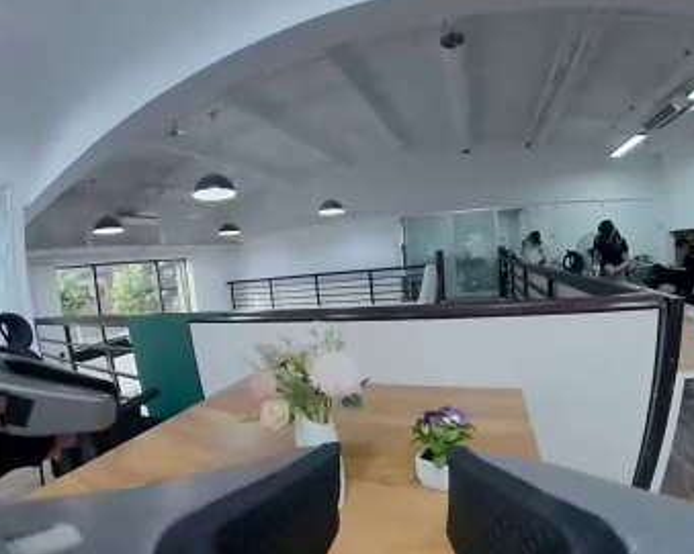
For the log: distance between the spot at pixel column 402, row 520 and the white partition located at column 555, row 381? Roughly 645 mm.
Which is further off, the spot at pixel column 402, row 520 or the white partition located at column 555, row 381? The white partition located at column 555, row 381.
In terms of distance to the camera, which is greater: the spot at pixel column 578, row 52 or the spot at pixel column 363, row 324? The spot at pixel column 578, row 52.
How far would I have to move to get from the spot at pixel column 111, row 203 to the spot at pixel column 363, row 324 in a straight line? Roughly 6055 mm.
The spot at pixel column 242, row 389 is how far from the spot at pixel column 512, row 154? Roughly 5880 mm.
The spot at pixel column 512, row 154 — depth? Roughly 5037 mm.
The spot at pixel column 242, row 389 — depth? Roughly 1037 mm.
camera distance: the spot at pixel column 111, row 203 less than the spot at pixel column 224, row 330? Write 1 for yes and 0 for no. 0
